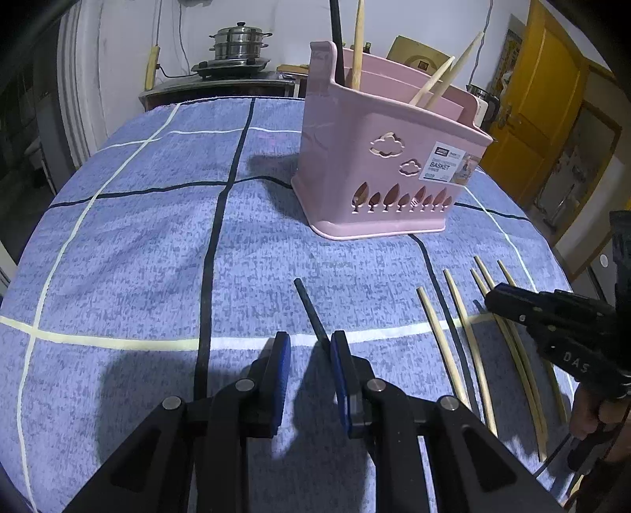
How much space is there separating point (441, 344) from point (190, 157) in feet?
0.990

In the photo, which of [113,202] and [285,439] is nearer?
[285,439]

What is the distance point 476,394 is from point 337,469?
0.340 ft

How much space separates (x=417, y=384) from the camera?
0.122m

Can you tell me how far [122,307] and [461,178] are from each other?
275mm

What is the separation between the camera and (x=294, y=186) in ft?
0.697

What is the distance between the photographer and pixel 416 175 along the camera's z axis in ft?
0.510

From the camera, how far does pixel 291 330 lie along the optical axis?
13.2cm

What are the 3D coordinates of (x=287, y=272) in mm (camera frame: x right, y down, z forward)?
(-16, -2, 155)

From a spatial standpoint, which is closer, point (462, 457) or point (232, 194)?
point (462, 457)

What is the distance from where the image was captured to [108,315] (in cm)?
11.2

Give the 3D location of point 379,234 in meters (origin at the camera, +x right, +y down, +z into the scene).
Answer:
(0.054, -0.033, 0.188)

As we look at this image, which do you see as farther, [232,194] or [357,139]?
[232,194]

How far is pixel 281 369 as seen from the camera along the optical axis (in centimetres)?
9.1

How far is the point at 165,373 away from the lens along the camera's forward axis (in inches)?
4.06

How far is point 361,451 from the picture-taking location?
0.320 feet

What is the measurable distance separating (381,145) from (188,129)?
12.25 inches
